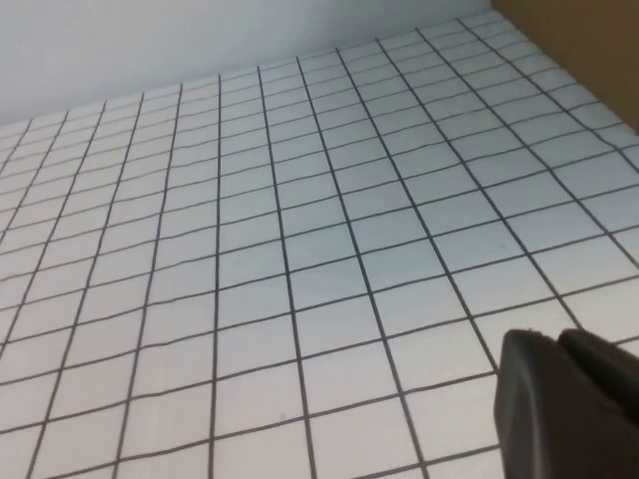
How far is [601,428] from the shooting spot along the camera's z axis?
0.272 ft

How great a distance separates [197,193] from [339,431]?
0.885 ft

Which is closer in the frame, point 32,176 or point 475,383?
point 475,383

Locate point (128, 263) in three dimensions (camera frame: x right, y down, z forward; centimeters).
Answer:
(-13.6, 1.3, 43.1)

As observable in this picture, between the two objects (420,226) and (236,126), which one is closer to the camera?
(420,226)

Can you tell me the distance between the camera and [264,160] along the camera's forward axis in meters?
0.513

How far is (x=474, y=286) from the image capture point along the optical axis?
338 millimetres

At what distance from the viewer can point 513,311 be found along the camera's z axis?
0.317 meters

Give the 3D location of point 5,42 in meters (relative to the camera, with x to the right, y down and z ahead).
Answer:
(-0.343, -0.221, 0.666)

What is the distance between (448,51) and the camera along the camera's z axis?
0.609 meters

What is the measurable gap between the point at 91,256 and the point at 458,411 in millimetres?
296

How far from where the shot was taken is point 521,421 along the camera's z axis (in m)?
0.100

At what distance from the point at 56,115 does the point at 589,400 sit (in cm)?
73.4

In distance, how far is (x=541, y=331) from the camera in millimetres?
303

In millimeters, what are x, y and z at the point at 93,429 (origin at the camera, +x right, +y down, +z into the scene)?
(-117, 95, 316)

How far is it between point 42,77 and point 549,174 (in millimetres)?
565

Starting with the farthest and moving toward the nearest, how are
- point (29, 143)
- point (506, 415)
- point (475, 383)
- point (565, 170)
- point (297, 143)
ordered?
point (29, 143), point (297, 143), point (565, 170), point (475, 383), point (506, 415)

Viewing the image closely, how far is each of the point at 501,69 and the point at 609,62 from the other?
0.429 feet

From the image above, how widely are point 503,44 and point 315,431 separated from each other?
0.453 metres

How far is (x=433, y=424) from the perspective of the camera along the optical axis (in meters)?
0.274

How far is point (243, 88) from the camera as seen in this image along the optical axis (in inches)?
25.72

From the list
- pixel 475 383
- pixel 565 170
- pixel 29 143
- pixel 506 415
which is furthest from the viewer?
pixel 29 143

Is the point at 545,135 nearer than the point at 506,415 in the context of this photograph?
No
